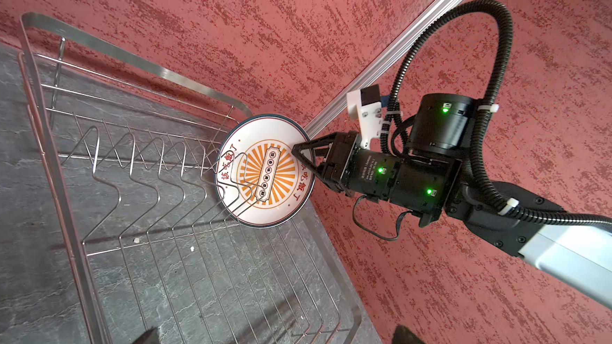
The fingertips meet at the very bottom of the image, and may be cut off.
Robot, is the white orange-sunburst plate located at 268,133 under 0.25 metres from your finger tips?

no

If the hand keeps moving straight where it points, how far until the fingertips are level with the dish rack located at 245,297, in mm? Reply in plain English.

In the pointing direction, the distance still to close between the jaws and the dish rack located at 245,297 is 204 millimetres.

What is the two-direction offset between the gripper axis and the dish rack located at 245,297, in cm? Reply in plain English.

The sideways and vertical offset from the gripper's axis to the dish rack located at 245,297 is 4.4 centimetres left and 19.0 centimetres down.

